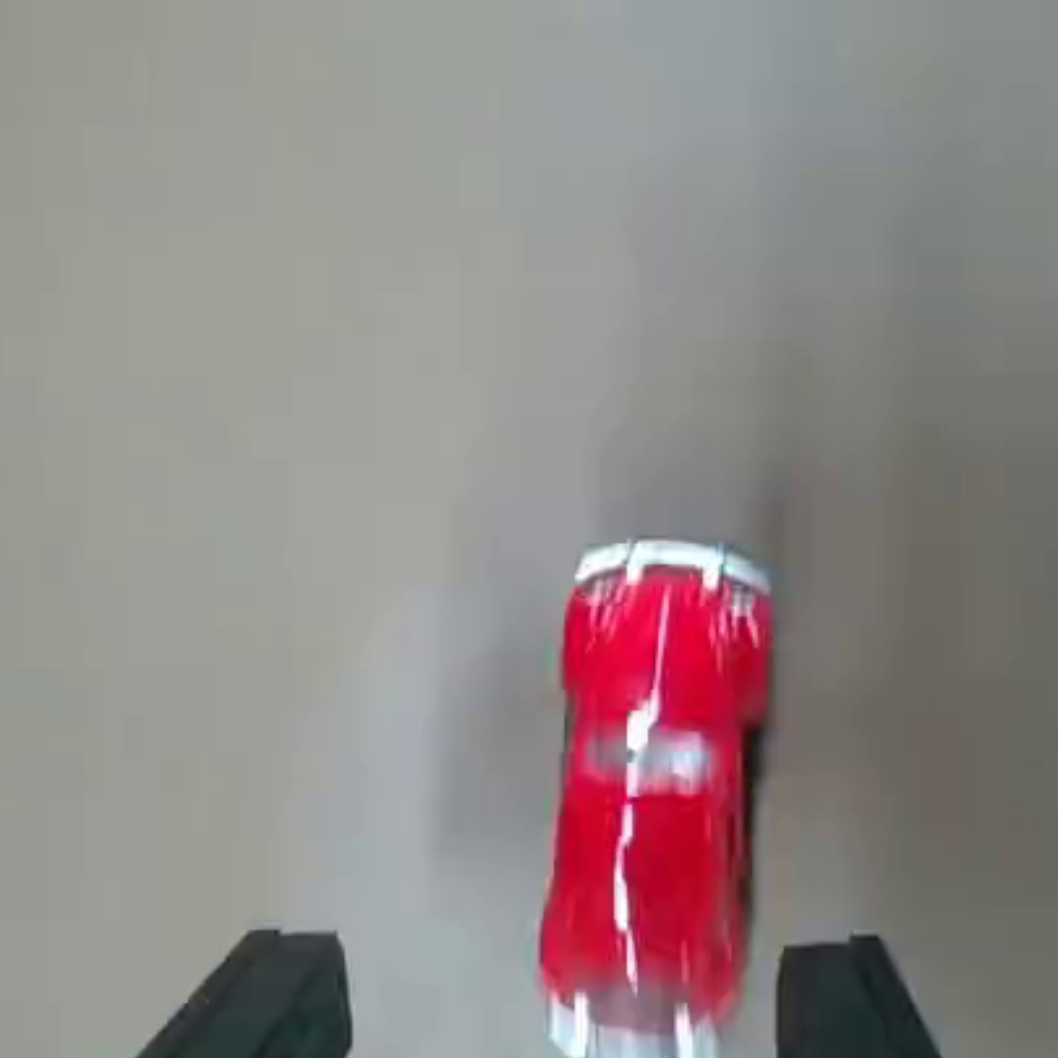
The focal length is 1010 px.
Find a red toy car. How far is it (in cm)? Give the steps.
Pixel: (654, 808)
Edges: (557, 802), (749, 817)
Apparent size = √((749 - 557)² + (817 - 802)²) = 193 px
Actual size ≈ 4.3 cm
Depth = focal length × actual size / apparent size = 1010 × 4.3 / 193 = 22.5 cm
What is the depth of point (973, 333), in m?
0.230
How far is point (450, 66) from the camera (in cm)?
23.9
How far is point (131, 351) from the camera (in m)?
0.251
